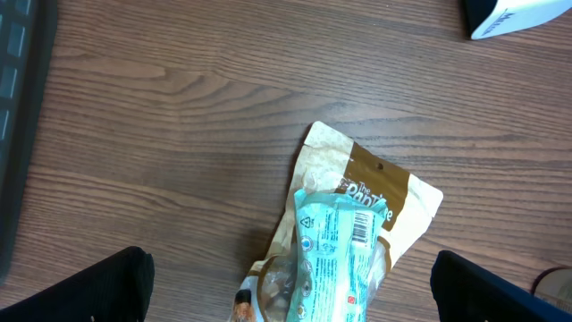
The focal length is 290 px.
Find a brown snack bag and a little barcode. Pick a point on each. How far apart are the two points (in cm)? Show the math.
Brown snack bag: pixel (338, 169), depth ~ 26.2 cm
Little barcode: pixel (362, 220), depth ~ 24.4 cm
Difference across the image ~ 4.6 cm
Depth difference = 26.2 - 24.4 = 1.8 cm
Straight-line distance = sqrt(difference across the image**2 + depth difference**2) = sqrt(4.6**2 + 1.8**2) = 4.9 cm
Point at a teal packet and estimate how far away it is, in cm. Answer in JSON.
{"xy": [338, 224], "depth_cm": 24.3}
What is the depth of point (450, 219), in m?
0.30
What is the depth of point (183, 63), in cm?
29.6
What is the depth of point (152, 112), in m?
0.30
